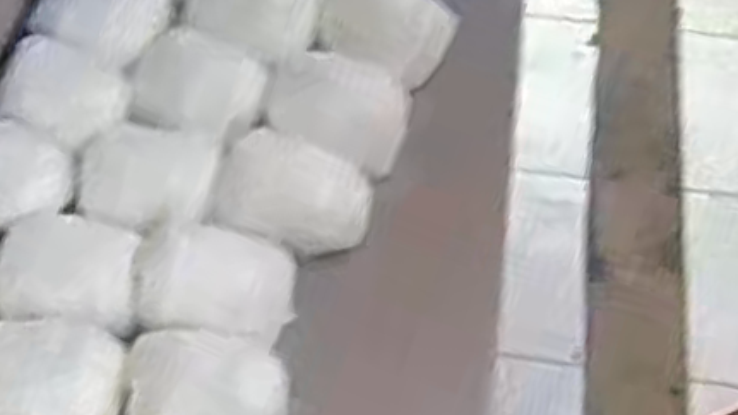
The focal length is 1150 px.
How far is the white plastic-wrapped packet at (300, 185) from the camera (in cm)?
70.2
